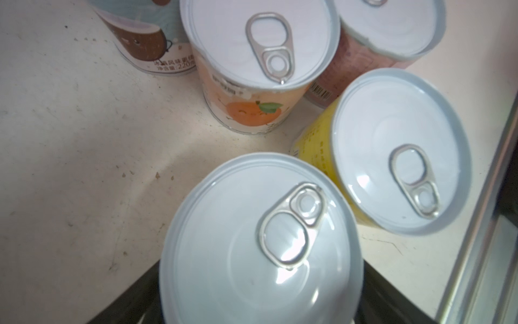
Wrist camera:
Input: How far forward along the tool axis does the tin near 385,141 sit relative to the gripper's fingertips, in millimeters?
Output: 19 millimeters or so.
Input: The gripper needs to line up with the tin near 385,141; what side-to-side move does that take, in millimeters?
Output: Just about 61 millimeters to the right.
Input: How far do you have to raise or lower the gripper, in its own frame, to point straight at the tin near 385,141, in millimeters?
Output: It's 56 millimeters up in the gripper's frame.
